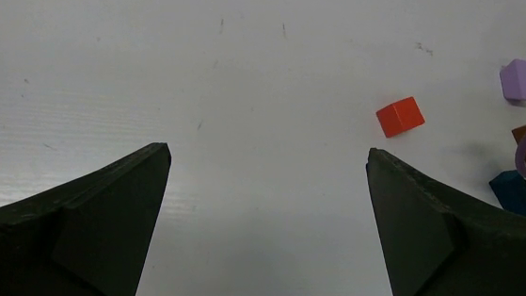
Where should a text box go to avoid covering the purple block at (520, 80), left or right?
left
Which has less clearance from the photo's bottom edge, the purple block at (520, 80) or the blue block at (516, 187)?
the blue block
